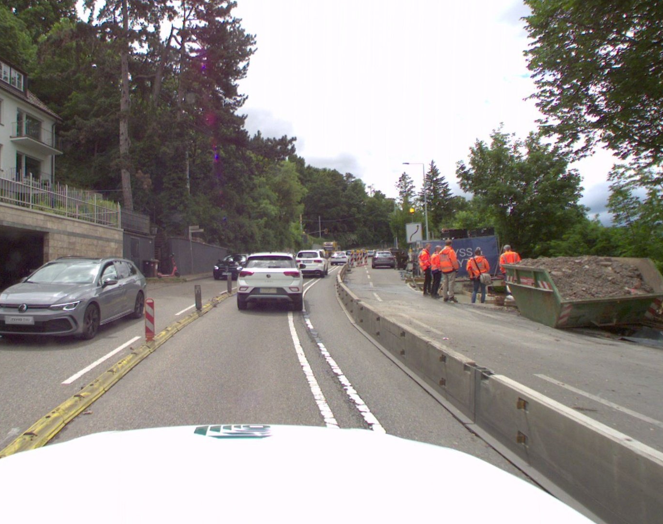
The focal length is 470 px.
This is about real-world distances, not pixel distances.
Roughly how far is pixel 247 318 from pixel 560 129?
445 inches

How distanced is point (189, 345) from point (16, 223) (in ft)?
33.4

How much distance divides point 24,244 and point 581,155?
23863mm

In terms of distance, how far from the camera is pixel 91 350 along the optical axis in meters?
6.72

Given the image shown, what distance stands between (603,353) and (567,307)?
2.27 m

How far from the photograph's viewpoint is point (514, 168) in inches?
1113

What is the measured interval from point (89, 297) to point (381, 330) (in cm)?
506

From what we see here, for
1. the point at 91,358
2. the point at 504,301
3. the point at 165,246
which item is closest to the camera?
the point at 91,358

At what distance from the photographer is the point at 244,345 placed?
768 cm

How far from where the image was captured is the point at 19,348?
659 cm

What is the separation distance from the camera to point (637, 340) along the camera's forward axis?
9661mm

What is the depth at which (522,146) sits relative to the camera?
1086 inches

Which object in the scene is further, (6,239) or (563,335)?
(6,239)

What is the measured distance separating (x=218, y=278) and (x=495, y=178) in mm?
15949

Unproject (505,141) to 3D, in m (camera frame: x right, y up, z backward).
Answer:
(9.34, 6.83, -29.52)

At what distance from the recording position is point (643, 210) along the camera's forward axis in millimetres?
18184

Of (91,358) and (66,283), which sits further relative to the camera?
(66,283)

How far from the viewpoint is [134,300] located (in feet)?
32.6

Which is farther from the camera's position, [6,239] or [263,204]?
[263,204]

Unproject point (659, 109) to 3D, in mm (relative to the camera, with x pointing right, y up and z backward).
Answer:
(9716, 4700, -17079)

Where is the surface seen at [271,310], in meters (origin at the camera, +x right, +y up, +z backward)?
(-1.73, -1.27, -12.44)

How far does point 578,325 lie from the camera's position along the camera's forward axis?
11.1m

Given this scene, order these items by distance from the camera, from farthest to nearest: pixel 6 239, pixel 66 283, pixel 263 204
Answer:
pixel 263 204
pixel 6 239
pixel 66 283
